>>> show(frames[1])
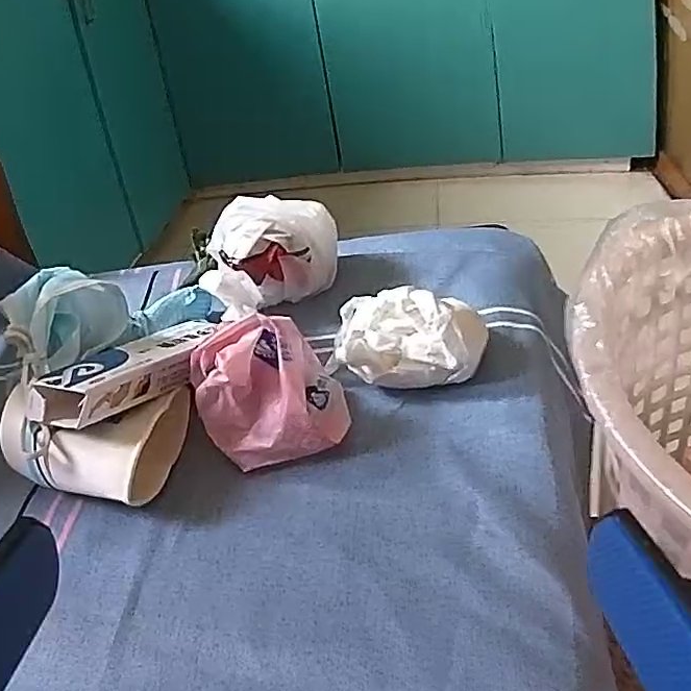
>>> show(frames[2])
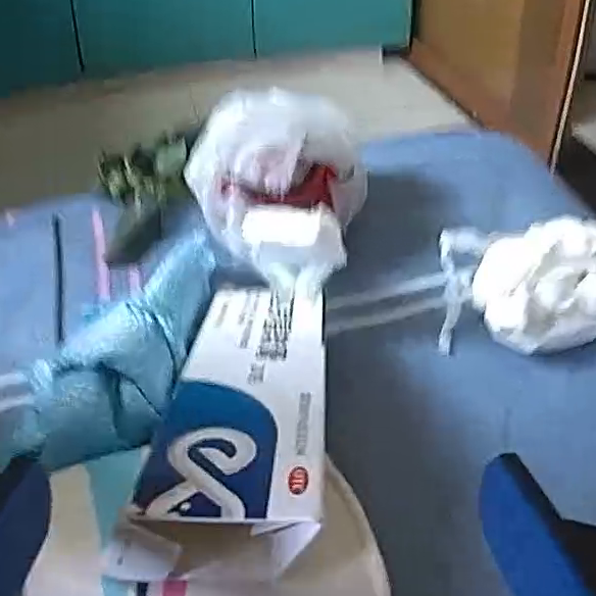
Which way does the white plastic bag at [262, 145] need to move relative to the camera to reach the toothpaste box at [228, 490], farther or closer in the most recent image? closer
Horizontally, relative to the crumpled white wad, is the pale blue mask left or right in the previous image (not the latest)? left
